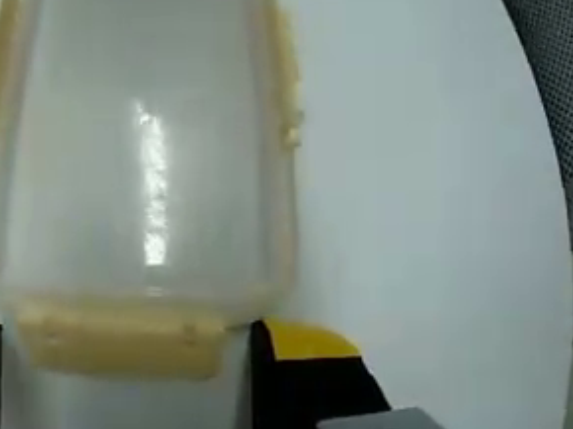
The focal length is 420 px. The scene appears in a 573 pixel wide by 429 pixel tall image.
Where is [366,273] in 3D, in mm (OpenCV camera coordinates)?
(30, 22, 152)

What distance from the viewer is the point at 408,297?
0.15 meters

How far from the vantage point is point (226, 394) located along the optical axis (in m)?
0.13

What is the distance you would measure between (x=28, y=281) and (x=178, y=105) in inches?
3.27

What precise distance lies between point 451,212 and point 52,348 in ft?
0.51

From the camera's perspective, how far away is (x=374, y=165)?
0.528 ft

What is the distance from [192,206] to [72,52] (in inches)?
3.08

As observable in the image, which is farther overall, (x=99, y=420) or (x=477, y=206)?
(x=477, y=206)

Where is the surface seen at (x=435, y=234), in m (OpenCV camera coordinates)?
(0.061, 0.010, 0.163)

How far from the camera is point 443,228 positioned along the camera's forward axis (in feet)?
0.54

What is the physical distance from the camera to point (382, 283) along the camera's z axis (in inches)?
6.03

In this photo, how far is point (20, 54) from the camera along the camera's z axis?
5.19 inches

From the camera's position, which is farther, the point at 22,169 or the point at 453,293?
the point at 453,293

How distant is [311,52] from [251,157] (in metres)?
0.05

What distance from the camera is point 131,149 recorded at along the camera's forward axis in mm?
138

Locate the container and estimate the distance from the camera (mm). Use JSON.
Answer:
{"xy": [133, 125], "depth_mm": 140}

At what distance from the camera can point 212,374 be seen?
130 millimetres
